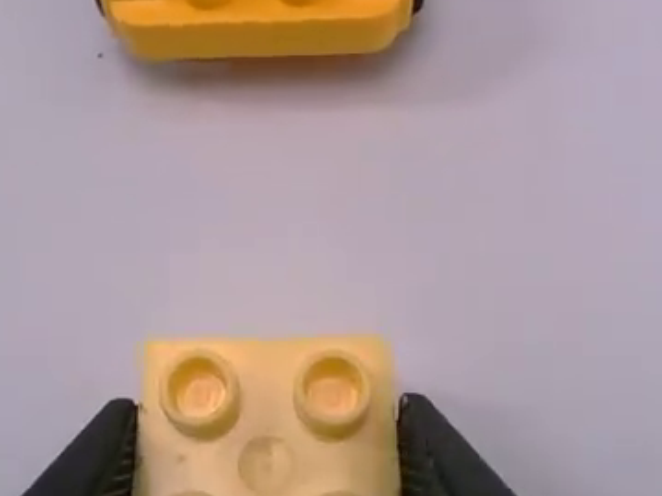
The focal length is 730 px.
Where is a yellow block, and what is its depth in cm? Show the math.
Location: (268, 485)
Opposite edges: (137, 472), (397, 472)
Apparent size = 397 - 137 = 260 px
Physical size: about 3.1 cm
Distance = focal length * physical size / apparent size = 730 * 3.1 / 260 = 8.7 cm
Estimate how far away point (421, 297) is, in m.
0.116
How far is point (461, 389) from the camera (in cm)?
10.8
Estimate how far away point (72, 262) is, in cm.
12.5
